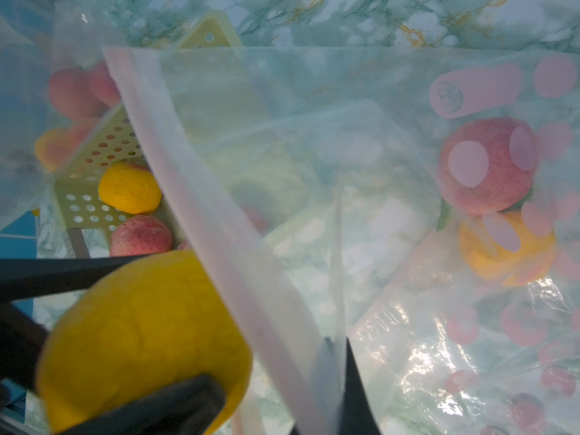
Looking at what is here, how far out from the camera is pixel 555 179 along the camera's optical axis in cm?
18.8

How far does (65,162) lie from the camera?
0.344 meters

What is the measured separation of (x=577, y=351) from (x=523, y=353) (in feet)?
0.133

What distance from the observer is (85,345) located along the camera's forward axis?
7.9 cm

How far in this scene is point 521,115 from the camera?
0.654 ft

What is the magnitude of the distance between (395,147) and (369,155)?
0.091 ft

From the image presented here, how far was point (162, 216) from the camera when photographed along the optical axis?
1.239 feet

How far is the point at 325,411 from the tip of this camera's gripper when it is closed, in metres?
0.033

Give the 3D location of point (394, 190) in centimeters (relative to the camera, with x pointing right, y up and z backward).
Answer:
(11.3, 2.7, -24.7)

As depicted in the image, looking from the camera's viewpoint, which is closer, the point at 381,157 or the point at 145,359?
the point at 145,359

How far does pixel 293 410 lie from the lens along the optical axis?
0.209ft

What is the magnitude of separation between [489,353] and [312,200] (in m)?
0.225

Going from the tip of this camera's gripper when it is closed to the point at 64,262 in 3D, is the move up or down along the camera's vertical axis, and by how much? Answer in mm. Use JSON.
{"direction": "up", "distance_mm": 32}

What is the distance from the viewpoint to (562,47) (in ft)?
0.623

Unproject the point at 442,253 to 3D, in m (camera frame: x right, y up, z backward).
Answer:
(0.153, -0.033, -0.225)

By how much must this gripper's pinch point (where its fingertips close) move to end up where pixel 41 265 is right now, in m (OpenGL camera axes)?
(-0.107, 0.032, -0.013)

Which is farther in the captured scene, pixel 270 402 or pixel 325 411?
pixel 270 402

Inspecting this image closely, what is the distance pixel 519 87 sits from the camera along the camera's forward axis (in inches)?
7.90

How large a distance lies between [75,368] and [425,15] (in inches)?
14.05

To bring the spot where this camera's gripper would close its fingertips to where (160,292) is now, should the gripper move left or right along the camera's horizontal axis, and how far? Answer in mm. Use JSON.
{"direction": "left", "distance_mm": 56}

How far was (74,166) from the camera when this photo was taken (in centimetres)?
34.8

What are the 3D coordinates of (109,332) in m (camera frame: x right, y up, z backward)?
(-0.051, -0.031, -0.079)

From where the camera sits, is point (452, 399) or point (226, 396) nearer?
point (226, 396)

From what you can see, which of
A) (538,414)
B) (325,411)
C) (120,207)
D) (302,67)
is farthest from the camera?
(120,207)

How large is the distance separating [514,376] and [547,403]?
0.030 meters

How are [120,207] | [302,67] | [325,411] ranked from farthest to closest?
1. [120,207]
2. [302,67]
3. [325,411]

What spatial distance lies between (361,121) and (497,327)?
235 mm
